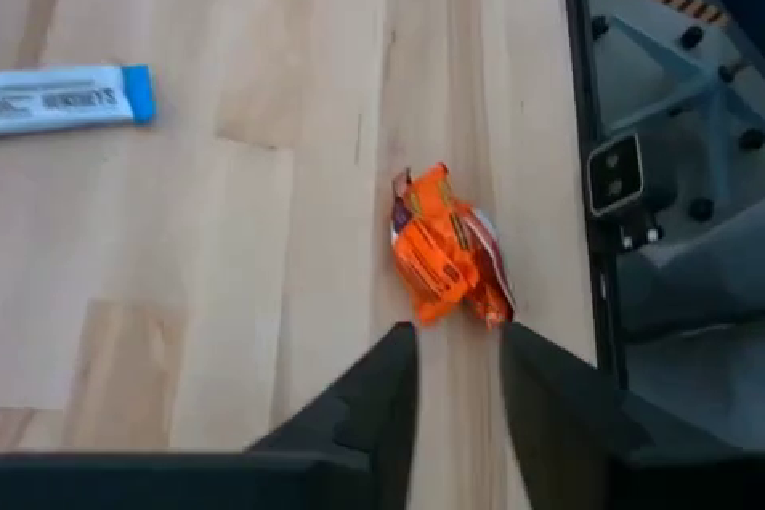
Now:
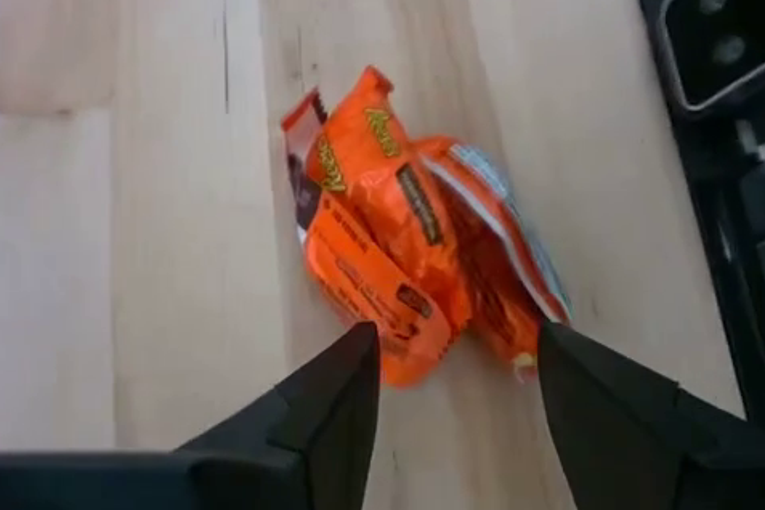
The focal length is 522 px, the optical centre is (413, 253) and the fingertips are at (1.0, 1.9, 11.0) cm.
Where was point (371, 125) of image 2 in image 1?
[438, 190]
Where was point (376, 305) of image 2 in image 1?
[431, 272]
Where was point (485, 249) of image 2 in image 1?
[482, 260]
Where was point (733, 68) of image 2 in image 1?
[616, 195]
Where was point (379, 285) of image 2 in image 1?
[434, 263]
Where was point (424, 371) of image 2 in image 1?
[442, 314]
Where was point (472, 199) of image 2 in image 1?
[480, 236]
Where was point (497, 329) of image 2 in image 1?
[480, 299]
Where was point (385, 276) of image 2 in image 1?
[438, 259]
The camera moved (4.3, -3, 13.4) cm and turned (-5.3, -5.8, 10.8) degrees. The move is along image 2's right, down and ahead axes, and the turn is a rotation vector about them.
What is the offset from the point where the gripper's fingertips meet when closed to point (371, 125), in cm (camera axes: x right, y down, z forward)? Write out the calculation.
Same point in image 1: (438, 190)
Lens distortion: small
With the camera's turn undone = (438, 190) rotated by (5.3, 5.8, -10.8) degrees = (475, 131)
Disparity in x = 475 - 371 = 104 px
Pixels from centre = 475 - 413 = 62 px
Depth = (focal length × move right - pixels from centre × move ahead) / disparity = (522 × 4.3 - 62 × 13.4) / 104 = (2244.6 - 830.8) / 104 = 1413.8 / 104 = 13.6 cm
Right of the camera = (x - centre x) × depth / focal length = (371 - 413) × 13.6 / 522 = -1.1 cm
Down from the camera = (y - centre y) × depth / focal length = (125 - 253) × 13.6 / 522 = -3.3 cm
From the fingertips = (right, down, depth) - fingertips = (-1.1, -3.3, 13.6) - (1.0, 1.9, 11.0) = (-2.1, -5.2, 2.6) cm
If I closed now, would that point be between the fingertips? no
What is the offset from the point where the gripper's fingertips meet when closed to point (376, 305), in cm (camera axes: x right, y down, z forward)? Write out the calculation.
Same point in image 1: (431, 272)
Lens distortion: small
With the camera's turn undone = (431, 272) rotated by (5.3, 5.8, -10.8) degrees = (483, 215)
Disparity in x = 483 - 376 = 107 px
Pixels from centre = 483 - 413 = 70 px
Depth = (focal length × move right - pixels from centre × move ahead) / disparity = (522 × 4.3 - 70 × 13.4) / 107 = (2244.6 - 938) / 107 = 1306.6 / 107 = 12.2 cm
Right of the camera = (x - centre x) × depth / focal length = (376 - 413) × 12.2 / 522 = -0.9 cm
Down from the camera = (y - centre y) × depth / focal length = (305 - 253) × 12.2 / 522 = 1.2 cm
From the fingertips = (right, down, depth) - fingertips = (-0.9, 1.2, 12.2) - (1.0, 1.9, 11.0) = (-1.9, -0.7, 1.2) cm
If I closed now, would that point be between the fingertips? maybe
